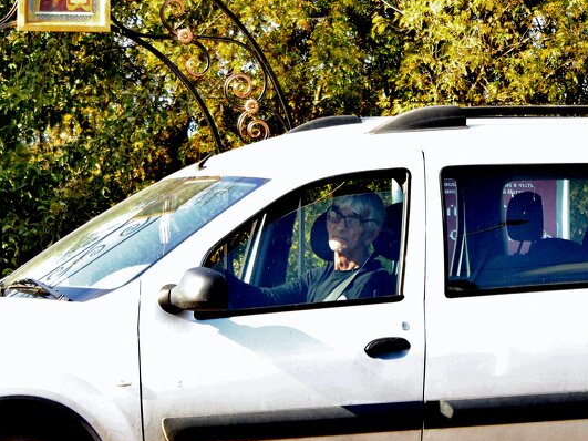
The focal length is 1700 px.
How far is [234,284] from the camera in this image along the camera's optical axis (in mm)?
7005

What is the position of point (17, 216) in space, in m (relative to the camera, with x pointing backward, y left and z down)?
(-16.26, 2.65, -0.04)

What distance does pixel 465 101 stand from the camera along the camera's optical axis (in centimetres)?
1998

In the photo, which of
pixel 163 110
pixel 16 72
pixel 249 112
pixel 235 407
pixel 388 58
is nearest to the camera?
pixel 235 407

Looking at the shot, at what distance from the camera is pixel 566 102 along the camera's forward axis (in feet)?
69.7

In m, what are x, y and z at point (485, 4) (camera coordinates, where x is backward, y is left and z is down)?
(-19.48, -2.21, -2.48)

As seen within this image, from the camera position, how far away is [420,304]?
710 centimetres

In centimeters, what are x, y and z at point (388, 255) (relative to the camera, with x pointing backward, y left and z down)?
(-719, -40, 15)

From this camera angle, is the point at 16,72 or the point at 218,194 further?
the point at 16,72

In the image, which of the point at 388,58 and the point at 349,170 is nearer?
the point at 349,170

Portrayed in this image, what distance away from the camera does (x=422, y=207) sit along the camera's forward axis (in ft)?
23.8

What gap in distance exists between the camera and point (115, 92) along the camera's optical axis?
18.1 m

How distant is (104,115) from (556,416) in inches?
437

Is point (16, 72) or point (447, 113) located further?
point (16, 72)

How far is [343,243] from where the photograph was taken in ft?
23.6

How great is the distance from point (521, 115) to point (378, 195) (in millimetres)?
1243

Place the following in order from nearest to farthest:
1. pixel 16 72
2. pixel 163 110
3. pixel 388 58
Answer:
pixel 16 72
pixel 163 110
pixel 388 58

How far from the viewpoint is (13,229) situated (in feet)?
53.3

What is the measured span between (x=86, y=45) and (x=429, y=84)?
4.64m

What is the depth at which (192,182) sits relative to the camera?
772cm

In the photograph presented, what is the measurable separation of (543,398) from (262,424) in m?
1.20

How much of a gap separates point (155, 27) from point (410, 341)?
42.0ft

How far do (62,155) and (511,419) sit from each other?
10.1 metres
